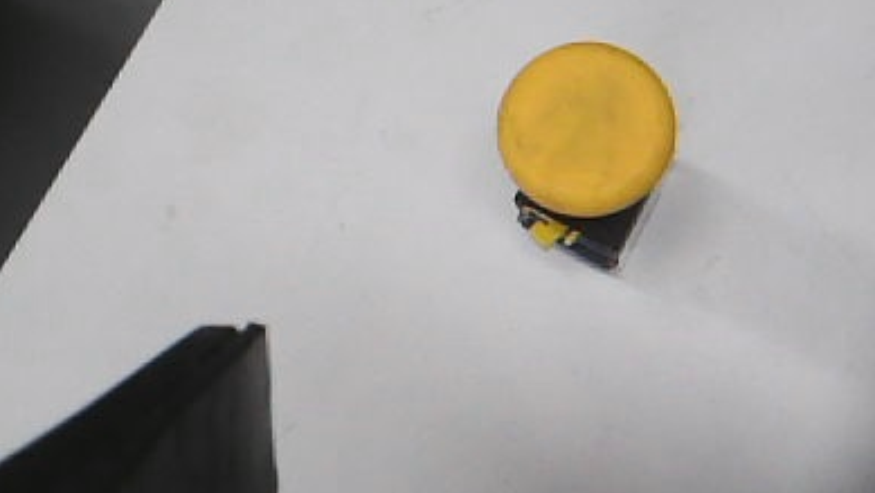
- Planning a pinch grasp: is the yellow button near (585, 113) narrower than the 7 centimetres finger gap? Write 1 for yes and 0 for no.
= 1
